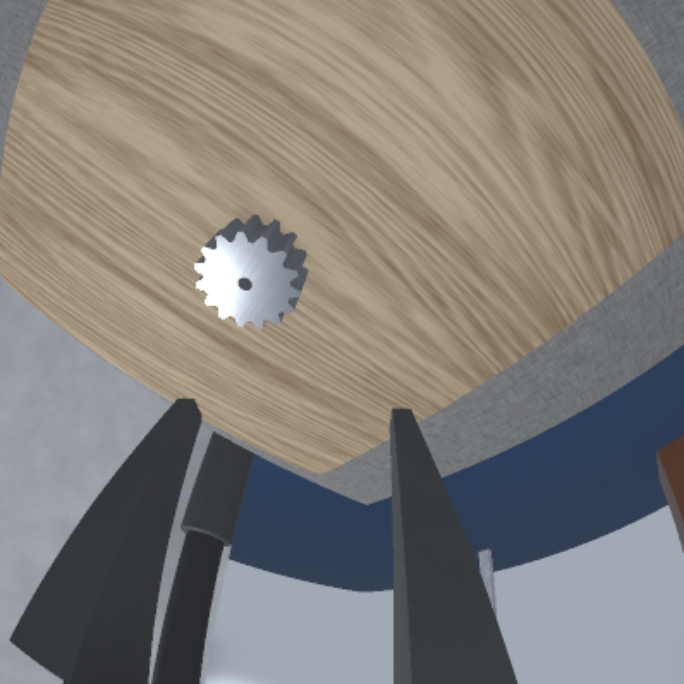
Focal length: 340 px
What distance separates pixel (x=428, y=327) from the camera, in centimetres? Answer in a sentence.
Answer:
The z-distance from the camera to pixel (x=428, y=327) is 16.9 cm.
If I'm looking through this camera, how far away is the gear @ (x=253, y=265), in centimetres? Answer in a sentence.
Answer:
The estimated depth of the gear @ (x=253, y=265) from the camera is 13.3 cm.
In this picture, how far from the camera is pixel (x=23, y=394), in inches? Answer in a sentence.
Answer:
Pixel (x=23, y=394) lies at roughly 14.9 in from the camera.
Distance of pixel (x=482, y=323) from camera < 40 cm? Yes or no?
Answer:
yes
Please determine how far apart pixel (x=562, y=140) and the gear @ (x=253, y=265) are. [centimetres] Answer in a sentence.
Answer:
The 3D distance between pixel (x=562, y=140) and the gear @ (x=253, y=265) comes to 14.0 cm.
